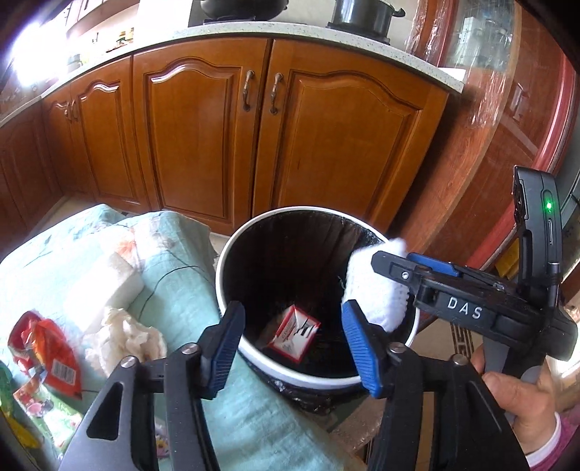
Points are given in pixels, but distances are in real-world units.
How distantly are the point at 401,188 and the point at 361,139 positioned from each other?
0.584ft

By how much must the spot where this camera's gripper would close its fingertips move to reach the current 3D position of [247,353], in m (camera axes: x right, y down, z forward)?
(-0.030, 0.038, 0.009)

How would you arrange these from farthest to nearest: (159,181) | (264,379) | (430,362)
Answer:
(159,181) → (264,379) → (430,362)

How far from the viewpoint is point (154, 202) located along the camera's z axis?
2.442 ft

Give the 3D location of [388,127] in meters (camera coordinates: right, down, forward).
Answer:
(0.231, -0.284, 0.444)

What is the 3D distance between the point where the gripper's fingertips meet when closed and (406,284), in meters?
0.084

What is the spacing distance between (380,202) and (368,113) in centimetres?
25.7

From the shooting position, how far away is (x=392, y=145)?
475 millimetres

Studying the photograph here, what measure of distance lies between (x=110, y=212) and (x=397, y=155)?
0.660 m

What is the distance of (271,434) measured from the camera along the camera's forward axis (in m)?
0.111

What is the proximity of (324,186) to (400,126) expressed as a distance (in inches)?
10.37

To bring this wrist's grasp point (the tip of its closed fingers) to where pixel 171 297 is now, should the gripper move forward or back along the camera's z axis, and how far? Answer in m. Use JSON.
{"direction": "forward", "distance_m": 0.041}

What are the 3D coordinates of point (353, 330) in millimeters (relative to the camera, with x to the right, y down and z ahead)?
(28, 38, 94)

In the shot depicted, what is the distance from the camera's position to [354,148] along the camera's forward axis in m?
0.503

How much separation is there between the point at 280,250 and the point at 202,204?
0.563 meters

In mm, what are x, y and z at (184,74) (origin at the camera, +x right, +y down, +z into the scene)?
(-278, -447, 402)

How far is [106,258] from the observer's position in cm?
15.9

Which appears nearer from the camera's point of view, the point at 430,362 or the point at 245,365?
the point at 430,362

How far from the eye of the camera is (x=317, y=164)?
55.6 cm

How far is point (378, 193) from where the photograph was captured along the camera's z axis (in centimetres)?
57.9

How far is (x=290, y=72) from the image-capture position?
0.392 metres

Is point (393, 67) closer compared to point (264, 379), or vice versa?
point (264, 379)

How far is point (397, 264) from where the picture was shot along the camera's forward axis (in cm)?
15.3

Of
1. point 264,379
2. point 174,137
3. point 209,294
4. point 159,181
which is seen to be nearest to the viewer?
point 264,379

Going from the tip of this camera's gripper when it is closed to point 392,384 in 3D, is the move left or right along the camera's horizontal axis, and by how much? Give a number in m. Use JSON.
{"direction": "right", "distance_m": 0.032}

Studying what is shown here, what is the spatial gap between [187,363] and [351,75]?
0.544 metres
